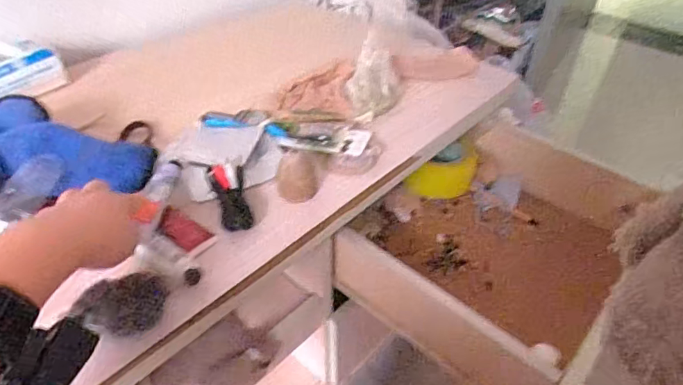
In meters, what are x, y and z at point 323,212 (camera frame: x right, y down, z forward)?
(-0.020, 0.021, 0.519)

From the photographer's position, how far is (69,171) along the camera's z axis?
495 mm

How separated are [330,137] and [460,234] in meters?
0.263

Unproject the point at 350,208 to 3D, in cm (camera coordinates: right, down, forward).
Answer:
(1.0, 1.8, 54.5)

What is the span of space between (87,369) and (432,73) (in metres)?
0.610

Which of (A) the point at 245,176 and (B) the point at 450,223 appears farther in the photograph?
(B) the point at 450,223

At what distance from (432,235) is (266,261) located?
0.335 metres

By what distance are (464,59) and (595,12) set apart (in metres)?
1.834

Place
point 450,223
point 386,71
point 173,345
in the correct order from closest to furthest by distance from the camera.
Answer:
point 173,345, point 386,71, point 450,223

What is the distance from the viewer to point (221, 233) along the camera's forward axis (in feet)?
1.602

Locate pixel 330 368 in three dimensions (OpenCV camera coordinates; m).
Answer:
(-0.017, 0.275, 0.747)

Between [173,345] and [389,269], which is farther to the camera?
[389,269]

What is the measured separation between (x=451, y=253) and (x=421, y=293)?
0.522ft

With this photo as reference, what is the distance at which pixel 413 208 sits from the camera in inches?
30.04

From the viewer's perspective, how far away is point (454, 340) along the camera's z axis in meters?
0.541

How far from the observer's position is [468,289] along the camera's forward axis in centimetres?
65.2

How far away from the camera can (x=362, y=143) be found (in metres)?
0.589

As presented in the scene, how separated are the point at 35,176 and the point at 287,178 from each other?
0.249m

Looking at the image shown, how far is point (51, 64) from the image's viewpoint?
68.4 cm

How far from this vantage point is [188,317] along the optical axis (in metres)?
0.420

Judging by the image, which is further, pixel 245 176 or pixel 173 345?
pixel 245 176

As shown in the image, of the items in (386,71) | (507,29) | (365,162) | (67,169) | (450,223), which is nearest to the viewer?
(67,169)

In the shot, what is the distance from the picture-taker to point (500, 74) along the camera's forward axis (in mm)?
756
